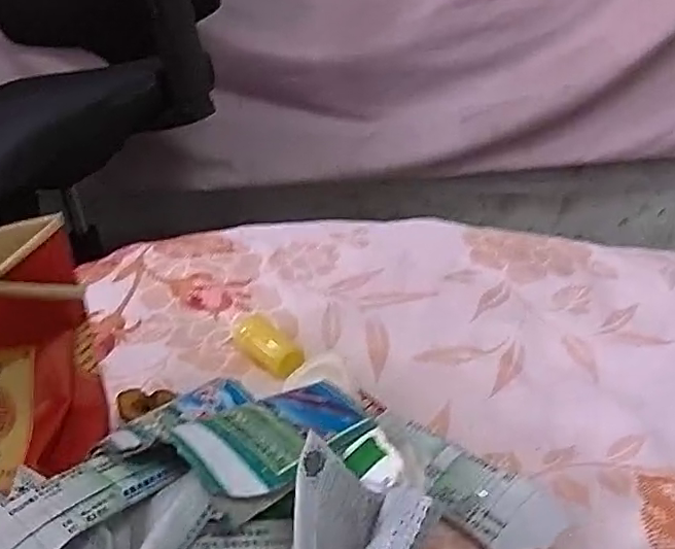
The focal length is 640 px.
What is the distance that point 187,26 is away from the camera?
69.4 centimetres

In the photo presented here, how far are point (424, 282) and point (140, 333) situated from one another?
0.132 m

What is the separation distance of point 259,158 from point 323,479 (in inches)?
39.66

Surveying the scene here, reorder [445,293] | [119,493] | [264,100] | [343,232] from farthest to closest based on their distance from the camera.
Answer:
[264,100] > [343,232] > [445,293] > [119,493]

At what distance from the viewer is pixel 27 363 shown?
0.607 feet

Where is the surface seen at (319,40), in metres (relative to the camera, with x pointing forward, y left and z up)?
(0.972, 0.029, 0.380)

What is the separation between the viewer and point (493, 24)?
916 mm

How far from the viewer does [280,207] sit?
121.0cm

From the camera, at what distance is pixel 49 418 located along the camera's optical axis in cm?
18.4

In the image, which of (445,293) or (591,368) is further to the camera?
(445,293)

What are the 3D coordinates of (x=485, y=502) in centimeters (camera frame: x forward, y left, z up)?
(16.8, -4.3, -6.4)

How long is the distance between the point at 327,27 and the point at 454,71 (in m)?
0.209

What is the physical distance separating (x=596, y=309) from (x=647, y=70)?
80.2 centimetres

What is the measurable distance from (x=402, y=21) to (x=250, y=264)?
2.459 ft

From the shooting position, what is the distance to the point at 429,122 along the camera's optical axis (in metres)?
1.011

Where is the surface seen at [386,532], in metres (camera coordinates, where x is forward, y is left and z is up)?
(0.123, -0.010, -0.053)

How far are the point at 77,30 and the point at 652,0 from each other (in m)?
0.904

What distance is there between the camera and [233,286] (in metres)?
0.304

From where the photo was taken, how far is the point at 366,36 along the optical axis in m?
0.957

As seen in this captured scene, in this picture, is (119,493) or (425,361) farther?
(425,361)

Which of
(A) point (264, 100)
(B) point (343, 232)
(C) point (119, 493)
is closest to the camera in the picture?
(C) point (119, 493)

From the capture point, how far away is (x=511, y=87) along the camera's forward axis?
3.133 feet
